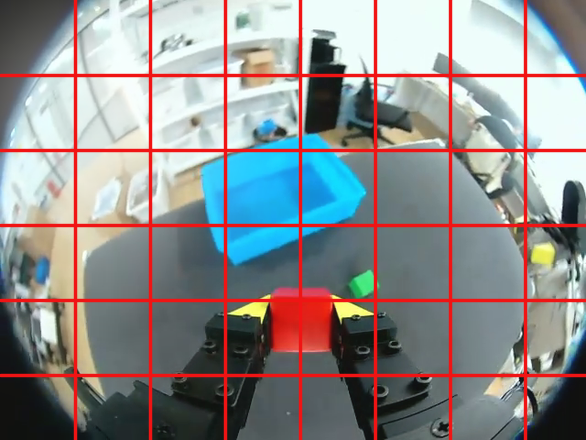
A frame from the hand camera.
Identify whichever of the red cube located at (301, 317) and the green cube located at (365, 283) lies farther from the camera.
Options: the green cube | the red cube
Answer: the green cube
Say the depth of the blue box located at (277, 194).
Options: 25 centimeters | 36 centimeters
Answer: 36 centimeters
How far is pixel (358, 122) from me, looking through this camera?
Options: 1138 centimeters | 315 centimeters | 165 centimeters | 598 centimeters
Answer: 165 centimeters
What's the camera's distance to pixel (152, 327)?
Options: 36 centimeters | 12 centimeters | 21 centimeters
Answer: 21 centimeters
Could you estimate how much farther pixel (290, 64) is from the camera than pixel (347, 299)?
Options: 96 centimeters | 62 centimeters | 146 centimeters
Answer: 96 centimeters
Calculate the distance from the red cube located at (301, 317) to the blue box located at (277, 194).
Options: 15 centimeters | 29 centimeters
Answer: 29 centimeters
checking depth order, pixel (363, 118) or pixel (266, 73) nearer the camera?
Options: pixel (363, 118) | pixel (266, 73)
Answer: pixel (266, 73)
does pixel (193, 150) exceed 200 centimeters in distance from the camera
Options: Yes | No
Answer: No
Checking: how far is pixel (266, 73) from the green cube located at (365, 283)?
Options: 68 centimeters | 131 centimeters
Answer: 131 centimeters
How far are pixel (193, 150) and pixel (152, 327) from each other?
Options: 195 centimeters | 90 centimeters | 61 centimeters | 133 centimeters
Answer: 133 centimeters
